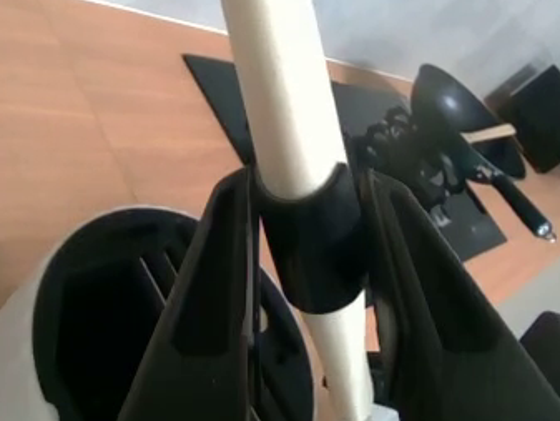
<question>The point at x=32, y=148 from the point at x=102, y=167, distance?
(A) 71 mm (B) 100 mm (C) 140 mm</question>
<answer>A</answer>
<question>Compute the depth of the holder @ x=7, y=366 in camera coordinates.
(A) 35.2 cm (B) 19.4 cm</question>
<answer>B</answer>
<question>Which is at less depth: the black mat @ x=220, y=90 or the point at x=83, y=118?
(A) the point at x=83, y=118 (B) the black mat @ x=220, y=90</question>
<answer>A</answer>
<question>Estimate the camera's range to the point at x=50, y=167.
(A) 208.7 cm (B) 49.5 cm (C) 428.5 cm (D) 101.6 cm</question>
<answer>B</answer>
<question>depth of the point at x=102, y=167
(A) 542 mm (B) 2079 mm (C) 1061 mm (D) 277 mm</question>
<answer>A</answer>
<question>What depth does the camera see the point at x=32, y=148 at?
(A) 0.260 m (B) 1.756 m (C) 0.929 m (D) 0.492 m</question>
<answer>D</answer>
